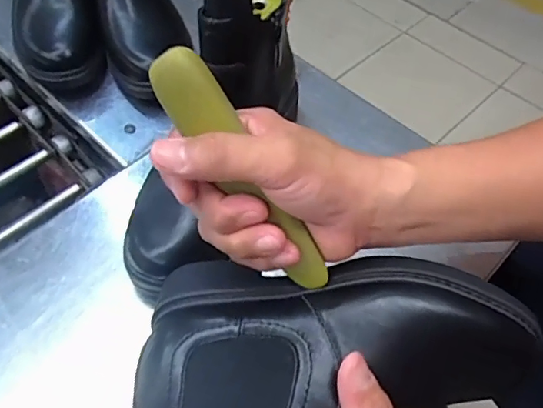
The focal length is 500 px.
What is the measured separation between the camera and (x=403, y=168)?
0.288m

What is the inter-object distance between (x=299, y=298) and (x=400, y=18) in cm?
176.8

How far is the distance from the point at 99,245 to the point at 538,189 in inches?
12.87

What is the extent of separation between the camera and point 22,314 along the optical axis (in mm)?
383

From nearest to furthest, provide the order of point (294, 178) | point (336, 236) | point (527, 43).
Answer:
point (294, 178) < point (336, 236) < point (527, 43)

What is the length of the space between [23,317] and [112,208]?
0.110 meters

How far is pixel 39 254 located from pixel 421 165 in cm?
30.9

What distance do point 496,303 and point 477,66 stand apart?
63.72 inches

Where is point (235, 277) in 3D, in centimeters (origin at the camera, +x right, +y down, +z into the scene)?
(-2.3, 4.7, 31.6)

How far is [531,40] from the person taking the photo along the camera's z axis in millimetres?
1791

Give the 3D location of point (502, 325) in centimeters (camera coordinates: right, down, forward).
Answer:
(14.0, 7.3, 30.0)

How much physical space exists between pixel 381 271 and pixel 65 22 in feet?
1.328

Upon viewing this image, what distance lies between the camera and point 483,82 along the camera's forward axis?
169.5 centimetres

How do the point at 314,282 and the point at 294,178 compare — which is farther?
the point at 314,282

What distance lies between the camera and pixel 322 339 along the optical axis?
28.6 cm

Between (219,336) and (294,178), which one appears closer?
(294,178)

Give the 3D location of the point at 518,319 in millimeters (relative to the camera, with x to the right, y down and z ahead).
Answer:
(150, 70, 303)

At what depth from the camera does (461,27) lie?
1.833 meters

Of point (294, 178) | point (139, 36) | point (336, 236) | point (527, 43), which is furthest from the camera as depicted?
point (527, 43)

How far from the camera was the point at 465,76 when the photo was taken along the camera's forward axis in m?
1.712

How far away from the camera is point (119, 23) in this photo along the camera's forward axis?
49.1 cm

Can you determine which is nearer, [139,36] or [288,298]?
[288,298]

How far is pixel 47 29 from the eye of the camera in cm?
49.9
